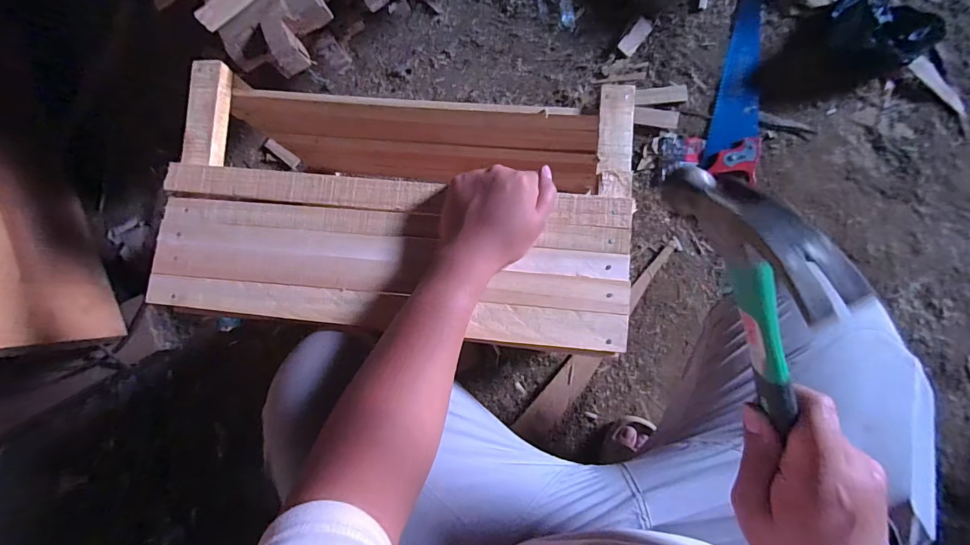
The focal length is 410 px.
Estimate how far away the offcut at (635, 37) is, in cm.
80.1
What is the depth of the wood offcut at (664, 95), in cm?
79.4
